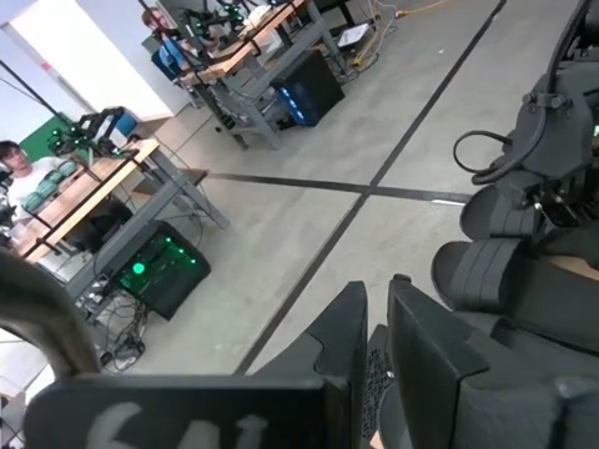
Measured against the claw, the strap near (x=479, y=276) lies right.
The distance between the lens and the strap near (x=479, y=276) is 18.9 in.
To point right at the black slide near (x=593, y=316), I need to shift 9.7 in right and 6.7 in down.
The range from the camera to the black slide near (x=593, y=316) is 16.2 in.
